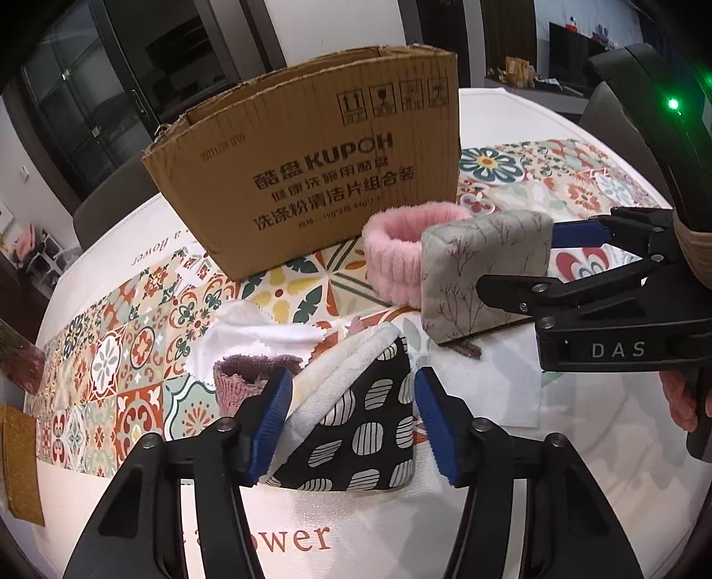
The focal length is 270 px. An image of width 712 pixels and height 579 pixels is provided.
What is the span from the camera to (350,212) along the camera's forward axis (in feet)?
0.715

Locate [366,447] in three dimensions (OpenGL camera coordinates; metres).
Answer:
(0.006, -0.068, -0.116)

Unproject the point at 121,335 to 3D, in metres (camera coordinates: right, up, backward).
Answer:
(-0.298, -0.042, -0.258)

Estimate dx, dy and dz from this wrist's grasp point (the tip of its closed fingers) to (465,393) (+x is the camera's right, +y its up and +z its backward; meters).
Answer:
(0.070, -0.021, -0.024)

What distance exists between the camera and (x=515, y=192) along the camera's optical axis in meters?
0.243

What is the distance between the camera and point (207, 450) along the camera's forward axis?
0.199 ft

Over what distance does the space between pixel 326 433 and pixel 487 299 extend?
0.105m

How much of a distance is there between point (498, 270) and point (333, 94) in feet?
0.482

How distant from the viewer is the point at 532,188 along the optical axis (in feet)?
0.799

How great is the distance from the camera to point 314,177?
18.2 cm

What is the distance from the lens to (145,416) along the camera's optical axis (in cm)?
19.1

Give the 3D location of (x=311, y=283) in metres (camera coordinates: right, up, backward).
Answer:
(-0.035, 0.017, -0.231)

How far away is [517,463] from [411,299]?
0.446ft

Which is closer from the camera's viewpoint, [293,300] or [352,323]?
[352,323]

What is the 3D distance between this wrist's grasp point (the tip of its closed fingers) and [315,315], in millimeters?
90

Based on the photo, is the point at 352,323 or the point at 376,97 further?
the point at 352,323

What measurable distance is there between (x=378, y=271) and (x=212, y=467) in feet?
0.501

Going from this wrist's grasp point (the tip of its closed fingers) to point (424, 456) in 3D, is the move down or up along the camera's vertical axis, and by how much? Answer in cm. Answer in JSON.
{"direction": "down", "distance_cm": 5.8}

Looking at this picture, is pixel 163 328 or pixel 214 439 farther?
pixel 163 328

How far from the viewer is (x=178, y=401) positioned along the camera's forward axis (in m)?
0.195

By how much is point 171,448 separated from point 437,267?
0.140 metres

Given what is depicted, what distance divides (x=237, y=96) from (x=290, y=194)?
159 mm

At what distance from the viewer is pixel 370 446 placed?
11.7 centimetres

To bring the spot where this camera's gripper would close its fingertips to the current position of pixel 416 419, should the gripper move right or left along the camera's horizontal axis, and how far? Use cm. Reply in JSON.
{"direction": "right", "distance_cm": 4.0}

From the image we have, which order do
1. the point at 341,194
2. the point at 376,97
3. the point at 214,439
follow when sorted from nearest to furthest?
the point at 214,439 → the point at 376,97 → the point at 341,194

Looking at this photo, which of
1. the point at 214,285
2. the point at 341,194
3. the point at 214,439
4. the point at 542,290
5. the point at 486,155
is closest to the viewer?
the point at 214,439

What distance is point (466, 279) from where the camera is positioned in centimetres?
14.6
